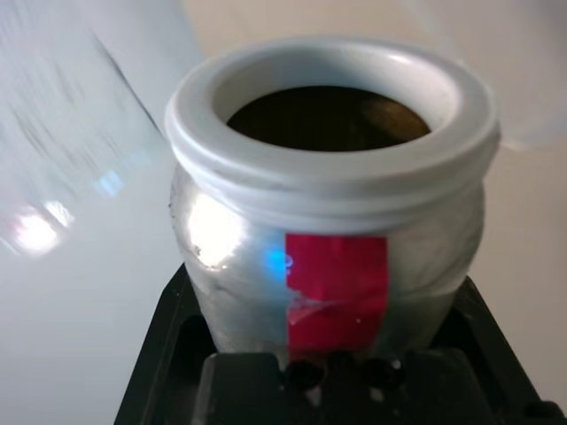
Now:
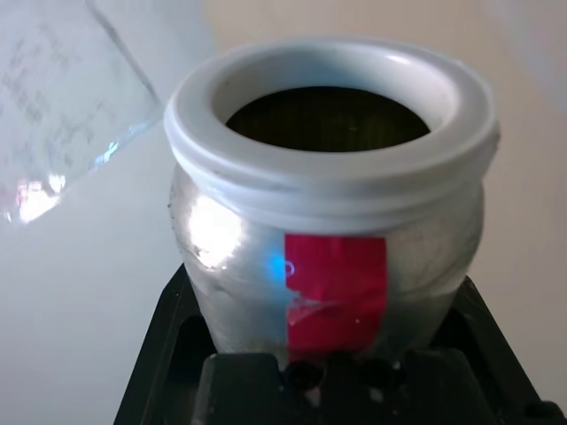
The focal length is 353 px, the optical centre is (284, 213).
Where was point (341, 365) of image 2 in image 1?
on the gripper
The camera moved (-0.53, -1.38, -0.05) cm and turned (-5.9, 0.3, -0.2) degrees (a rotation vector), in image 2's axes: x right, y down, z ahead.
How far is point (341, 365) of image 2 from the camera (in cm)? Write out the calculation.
Same point in image 1: it moves with the camera, so can't triangulate
Depth by eye ≈ 6.3 cm
